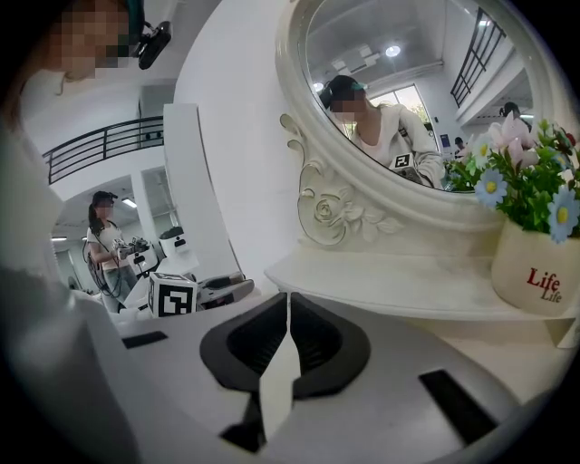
pixel (259, 267) observed depth (inches) = 26.9
pixel (259, 267)–pixel (371, 246) distance (inches) = 22.6
lens-to-pixel (371, 246) distance (inches) = 9.3
pixel (179, 248) depth from viewpoint (inches) = 63.2
pixel (320, 320) distance from lens (inches) = 2.7
distance camera to pixel (337, 217) (inches) = 10.1
pixel (379, 168) depth from viewpoint (inches) = 7.0
pixel (174, 236) depth estimate (inches) = 61.8
